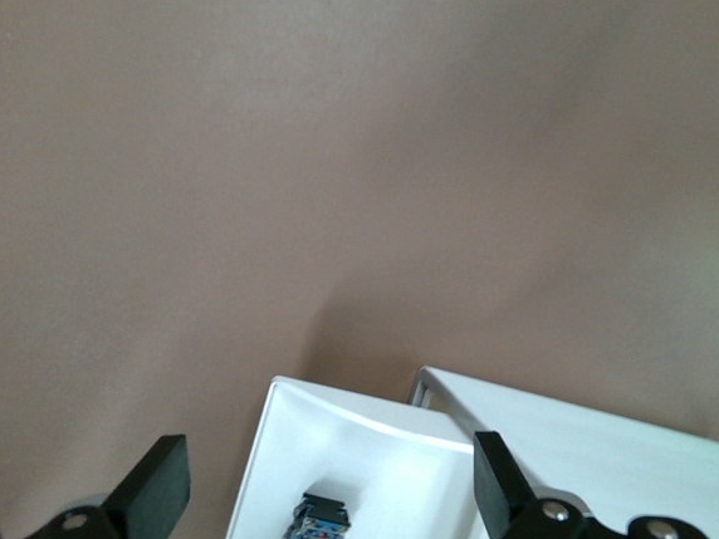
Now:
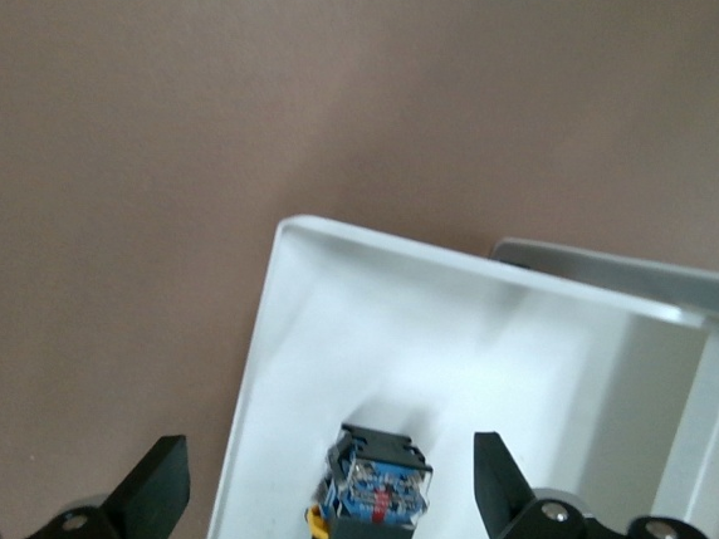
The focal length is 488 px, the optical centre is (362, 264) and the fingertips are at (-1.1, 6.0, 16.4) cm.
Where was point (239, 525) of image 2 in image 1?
out of view
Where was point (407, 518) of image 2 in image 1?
out of view
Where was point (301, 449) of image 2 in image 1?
[278, 506]
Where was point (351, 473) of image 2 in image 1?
[304, 524]
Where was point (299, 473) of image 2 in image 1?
[276, 521]
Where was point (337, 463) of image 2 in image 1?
[298, 517]
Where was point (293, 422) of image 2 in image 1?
[275, 491]
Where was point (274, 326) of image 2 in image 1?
[268, 436]
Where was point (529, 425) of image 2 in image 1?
[419, 500]
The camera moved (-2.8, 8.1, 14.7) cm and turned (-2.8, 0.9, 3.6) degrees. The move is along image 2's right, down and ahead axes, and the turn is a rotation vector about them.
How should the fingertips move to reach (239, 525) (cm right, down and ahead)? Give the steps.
Same point in image 1: out of view, so can't triangulate
Estimated depth ≈ 19.9 cm
Right of the camera ≈ -5.1 cm
Down from the camera ≈ 10.8 cm
From the fingertips = (right, down, depth) − fingertips = (-5.1, 10.8, 19.9) − (-1.1, 6.0, 16.4) = (-4.0, 4.8, 3.5) cm
Is that point where the fingertips would close? no
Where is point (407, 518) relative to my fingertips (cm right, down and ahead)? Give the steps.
Same point in image 1: out of view, so can't triangulate
Estimated depth ≈ 18.4 cm
Right of the camera = (x − centre x) × depth ÷ focal length = (407 − 362) × 18.4 ÷ 488 = 1.7 cm
Down from the camera = (y − centre y) × depth ÷ focal length = (518 − 264) × 18.4 ÷ 488 = 9.6 cm
From the fingertips = (right, down, depth) − fingertips = (1.7, 9.6, 18.4) − (-1.1, 6.0, 16.4) = (2.8, 3.6, 2.0) cm
Is that point where the fingertips would close? no
